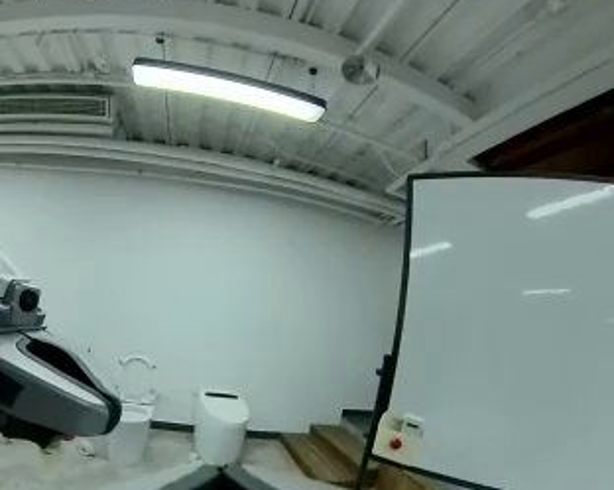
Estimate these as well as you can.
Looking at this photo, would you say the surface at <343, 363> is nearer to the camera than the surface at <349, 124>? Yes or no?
no

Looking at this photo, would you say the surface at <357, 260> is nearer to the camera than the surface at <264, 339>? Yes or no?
no

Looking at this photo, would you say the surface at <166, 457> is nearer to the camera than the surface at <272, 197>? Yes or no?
yes

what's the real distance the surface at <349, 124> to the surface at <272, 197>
About 1.07m, straight-line.

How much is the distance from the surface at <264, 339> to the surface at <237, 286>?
roughly 0.60m

